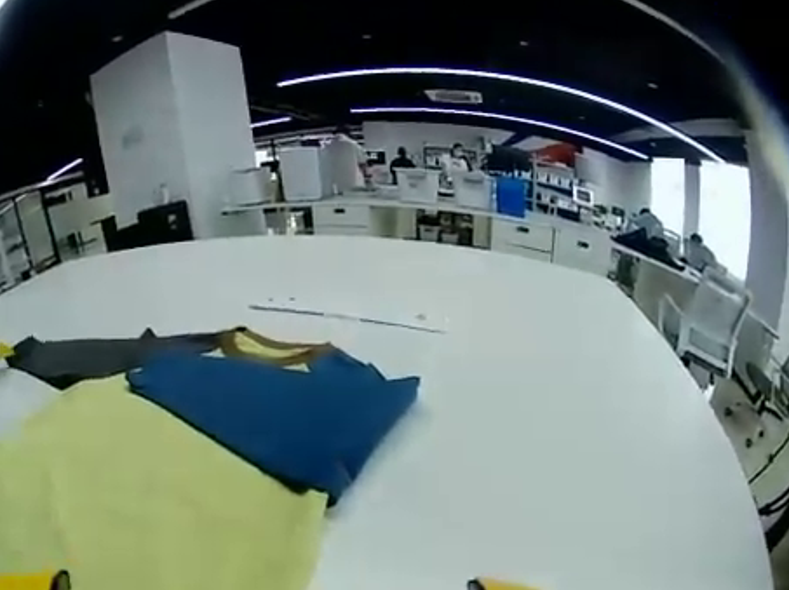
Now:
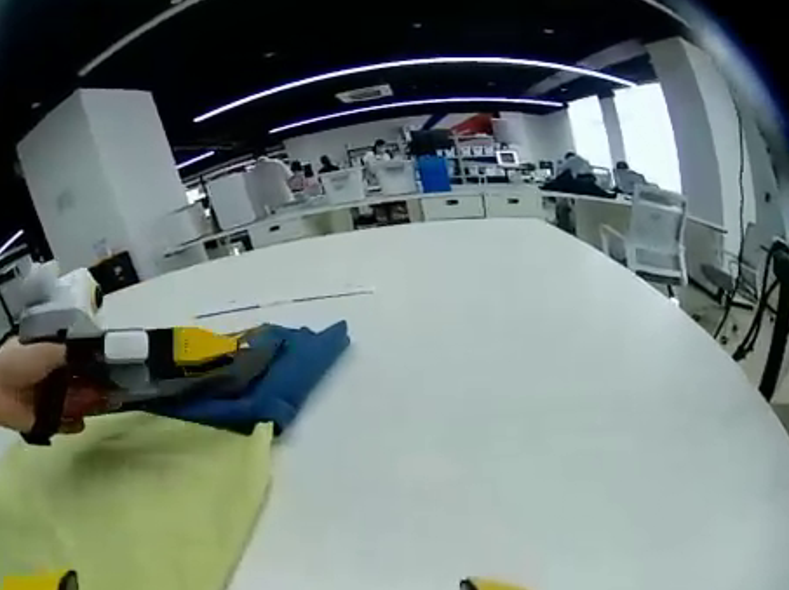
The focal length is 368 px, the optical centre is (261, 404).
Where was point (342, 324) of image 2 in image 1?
[414, 380]
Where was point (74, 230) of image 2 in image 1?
[134, 168]
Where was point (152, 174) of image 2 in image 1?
[224, 129]
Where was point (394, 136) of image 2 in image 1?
[473, 144]
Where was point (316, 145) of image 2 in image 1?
[394, 134]
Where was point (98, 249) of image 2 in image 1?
[156, 193]
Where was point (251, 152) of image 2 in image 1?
[328, 126]
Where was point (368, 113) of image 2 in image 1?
[452, 116]
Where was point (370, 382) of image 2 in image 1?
[431, 460]
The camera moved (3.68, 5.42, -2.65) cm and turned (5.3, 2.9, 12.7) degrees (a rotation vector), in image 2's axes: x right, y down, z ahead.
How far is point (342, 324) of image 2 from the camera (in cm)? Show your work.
Same point in image 1: (414, 380)
Lens distortion: too large to triangulate
Depth ≈ 33.3 cm
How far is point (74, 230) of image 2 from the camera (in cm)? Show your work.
Same point in image 1: (134, 168)
Lens distortion: too large to triangulate
Depth ≈ 254.5 cm
